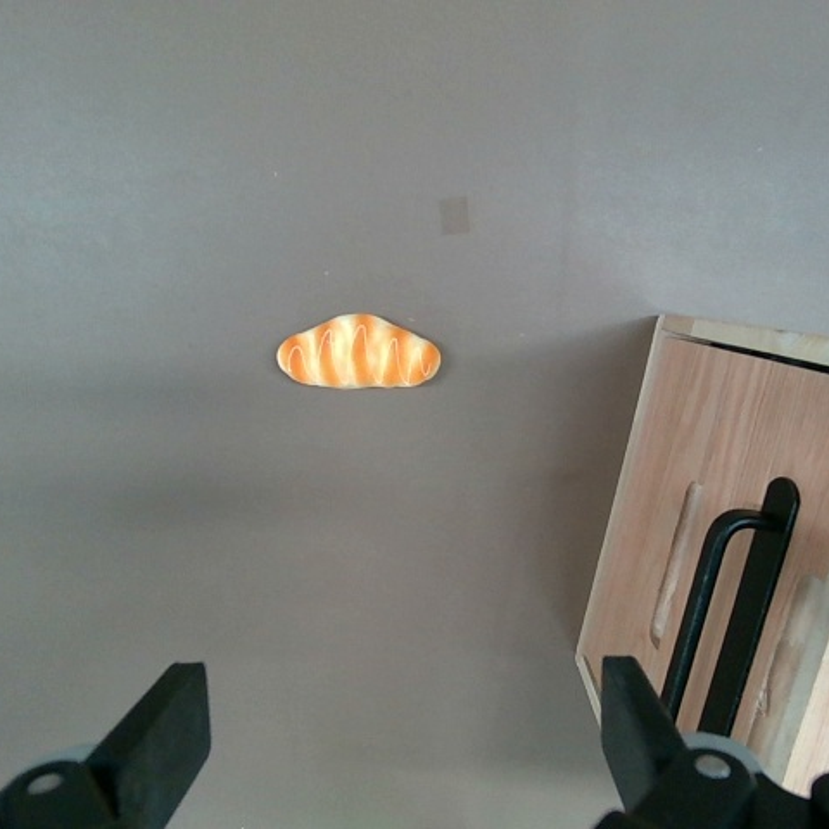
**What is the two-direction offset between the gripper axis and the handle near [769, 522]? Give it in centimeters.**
17.8 cm right, 2.8 cm down

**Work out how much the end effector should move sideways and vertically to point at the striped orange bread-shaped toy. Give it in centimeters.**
6.4 cm left, 4.8 cm up

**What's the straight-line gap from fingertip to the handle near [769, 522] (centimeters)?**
approx. 25.4 cm

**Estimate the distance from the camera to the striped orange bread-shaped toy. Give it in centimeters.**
approx. 54.9 cm

